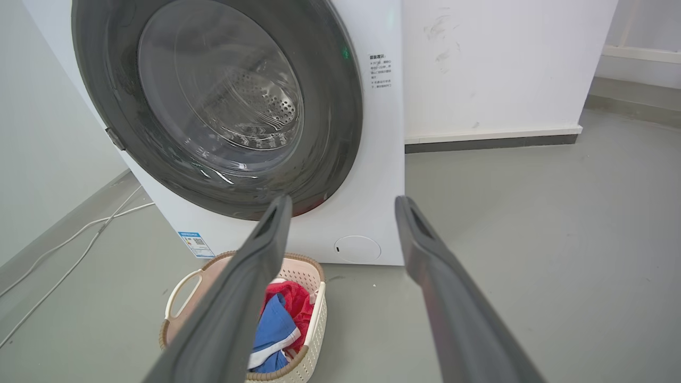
distance from camera to the surface at [360, 365]?
Answer:
51.8 cm
Would you say the surface at [345, 135] is behind the surface at [64, 152], depth-wise, from the camera's view?
Answer:
no
Roughly how far is the surface at [121, 112] from the surface at [345, 135] in the actual scene?
Answer:
41.5 cm
Which of the surface at [121, 112] and the surface at [451, 141] is the camera farther from?
Answer:
the surface at [451, 141]
The surface at [81, 258] is how far from the camera?
Answer:
90.9 cm
What distance is there between the surface at [64, 152] and the surface at [81, 258]?
Answer:
43.9 cm
